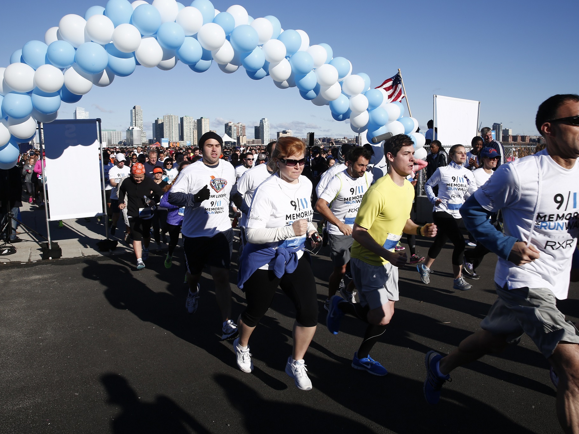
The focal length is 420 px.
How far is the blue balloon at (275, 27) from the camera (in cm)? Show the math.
Edge pixels: (268, 15), (276, 38)
True size ≈ 38.7 cm
Size in pixels = √((276 − 268)² + (38 − 15)²) = 24 px
Distance from the camera = focal length × true size / size in pixels = 420 × 38.7 / 24 = 677.3 cm
